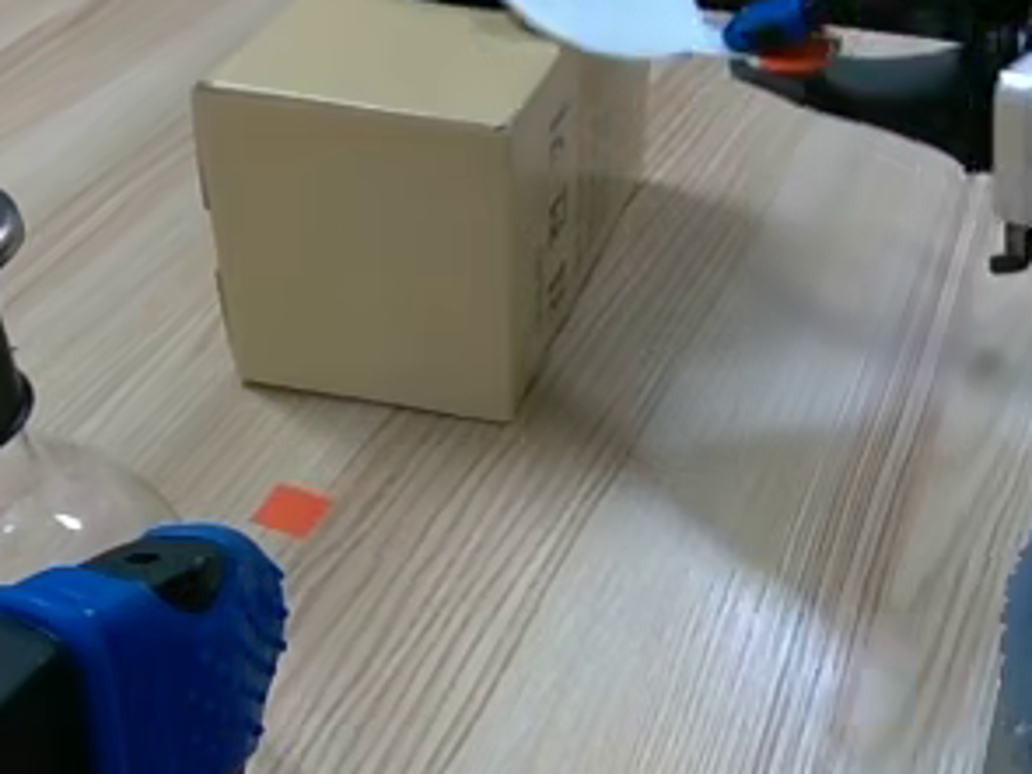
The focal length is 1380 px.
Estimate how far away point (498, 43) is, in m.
0.418
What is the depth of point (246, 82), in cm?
39.4
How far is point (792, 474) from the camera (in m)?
0.419
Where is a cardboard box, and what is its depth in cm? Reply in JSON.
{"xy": [421, 169], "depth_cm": 39.2}
